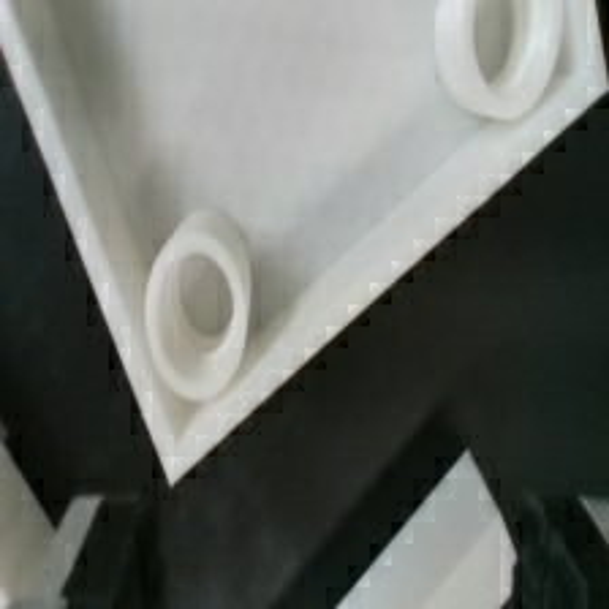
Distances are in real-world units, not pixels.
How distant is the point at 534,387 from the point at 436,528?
5.7cm

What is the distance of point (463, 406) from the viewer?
18.6 cm

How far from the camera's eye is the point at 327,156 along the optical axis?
16.3 centimetres

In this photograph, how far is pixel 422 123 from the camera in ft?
0.535

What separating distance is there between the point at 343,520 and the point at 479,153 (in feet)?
0.336

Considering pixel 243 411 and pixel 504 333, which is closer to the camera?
pixel 243 411

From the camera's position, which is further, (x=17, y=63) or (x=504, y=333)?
(x=504, y=333)

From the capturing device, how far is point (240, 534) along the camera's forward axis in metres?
0.187

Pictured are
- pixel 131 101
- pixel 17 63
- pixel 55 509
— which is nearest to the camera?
pixel 17 63

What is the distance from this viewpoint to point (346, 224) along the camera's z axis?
0.167m

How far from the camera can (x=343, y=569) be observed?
194mm

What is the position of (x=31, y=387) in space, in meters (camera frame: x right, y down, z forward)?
(-0.108, 0.019, 0.168)

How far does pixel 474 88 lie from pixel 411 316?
5.8 centimetres

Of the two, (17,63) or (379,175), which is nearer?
(17,63)

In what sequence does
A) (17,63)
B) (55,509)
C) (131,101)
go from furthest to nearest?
(55,509), (131,101), (17,63)

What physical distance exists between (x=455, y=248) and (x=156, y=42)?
122 mm

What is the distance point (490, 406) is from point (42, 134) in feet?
0.585

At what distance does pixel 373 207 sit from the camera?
167 millimetres

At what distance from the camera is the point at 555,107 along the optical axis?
141mm

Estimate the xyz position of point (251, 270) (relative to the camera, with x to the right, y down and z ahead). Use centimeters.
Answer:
(-2.2, -0.6, 16.7)

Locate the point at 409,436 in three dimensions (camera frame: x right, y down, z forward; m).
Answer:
(0.043, 0.033, 0.186)

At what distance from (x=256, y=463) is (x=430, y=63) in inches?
4.46

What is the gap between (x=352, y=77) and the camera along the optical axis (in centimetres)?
15.9
